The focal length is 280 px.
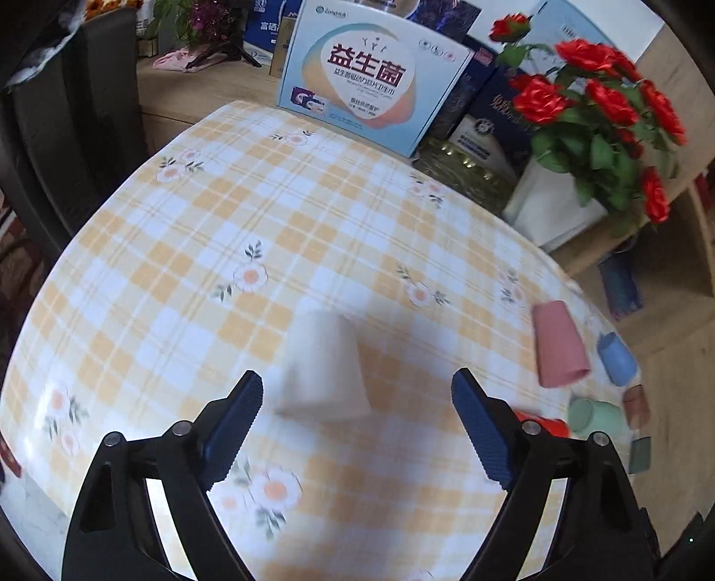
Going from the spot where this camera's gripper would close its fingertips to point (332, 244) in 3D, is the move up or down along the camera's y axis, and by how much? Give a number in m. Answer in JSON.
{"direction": "up", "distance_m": 0.088}

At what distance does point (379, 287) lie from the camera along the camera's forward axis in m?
0.271

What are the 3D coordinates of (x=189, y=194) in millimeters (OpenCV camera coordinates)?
(-181, -112, 244)

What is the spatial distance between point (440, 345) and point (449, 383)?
40mm

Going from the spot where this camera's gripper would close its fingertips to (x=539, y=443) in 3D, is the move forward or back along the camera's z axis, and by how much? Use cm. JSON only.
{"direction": "back", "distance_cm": 7.0}

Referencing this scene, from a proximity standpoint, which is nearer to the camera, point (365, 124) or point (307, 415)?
point (307, 415)

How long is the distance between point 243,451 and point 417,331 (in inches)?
7.51

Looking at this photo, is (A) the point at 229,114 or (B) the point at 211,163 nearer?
(B) the point at 211,163

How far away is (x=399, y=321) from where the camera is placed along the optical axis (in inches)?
10.31

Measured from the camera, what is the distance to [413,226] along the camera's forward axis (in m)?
0.328

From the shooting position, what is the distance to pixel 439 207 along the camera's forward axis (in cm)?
36.8

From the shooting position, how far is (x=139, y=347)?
0.170 metres

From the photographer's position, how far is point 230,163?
0.280m

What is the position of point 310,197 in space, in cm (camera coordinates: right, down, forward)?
(-5.1, -11.2, 29.4)

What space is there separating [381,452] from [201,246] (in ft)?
0.795

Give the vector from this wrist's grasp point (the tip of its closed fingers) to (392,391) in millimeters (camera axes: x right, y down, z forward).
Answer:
(32, 47, 99)

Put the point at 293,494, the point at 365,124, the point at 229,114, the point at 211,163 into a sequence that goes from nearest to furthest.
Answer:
the point at 293,494 → the point at 211,163 → the point at 229,114 → the point at 365,124

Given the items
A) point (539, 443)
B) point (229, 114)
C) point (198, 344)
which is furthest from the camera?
point (229, 114)

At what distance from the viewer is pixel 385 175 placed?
35.8cm

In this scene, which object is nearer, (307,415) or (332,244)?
(307,415)

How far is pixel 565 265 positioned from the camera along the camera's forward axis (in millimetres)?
411

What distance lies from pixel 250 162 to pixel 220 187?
2.17 inches

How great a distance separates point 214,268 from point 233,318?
0.167 feet

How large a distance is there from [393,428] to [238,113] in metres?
0.464

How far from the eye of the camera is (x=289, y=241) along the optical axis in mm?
260

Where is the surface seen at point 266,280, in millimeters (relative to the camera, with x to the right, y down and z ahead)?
(-79, -14, 235)

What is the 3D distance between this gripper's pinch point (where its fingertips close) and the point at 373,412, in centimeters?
10.6
